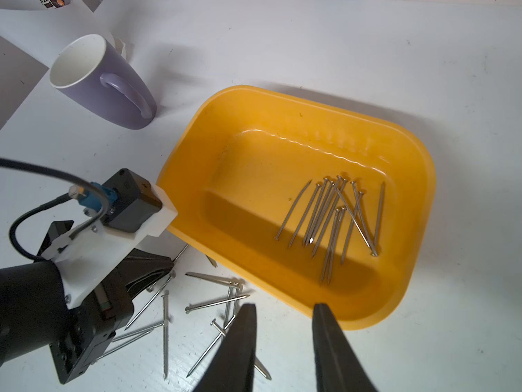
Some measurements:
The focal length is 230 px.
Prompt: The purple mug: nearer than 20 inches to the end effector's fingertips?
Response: Yes.

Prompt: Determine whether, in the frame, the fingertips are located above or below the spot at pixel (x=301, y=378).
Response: Above.

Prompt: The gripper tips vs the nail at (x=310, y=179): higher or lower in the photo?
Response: Lower.

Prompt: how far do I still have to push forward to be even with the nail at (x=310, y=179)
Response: 7.1 inches.

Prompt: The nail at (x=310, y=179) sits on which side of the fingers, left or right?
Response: Right.

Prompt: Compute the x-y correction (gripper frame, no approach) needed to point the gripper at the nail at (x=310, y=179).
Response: Right by 1.2 inches, then down by 1.2 inches.

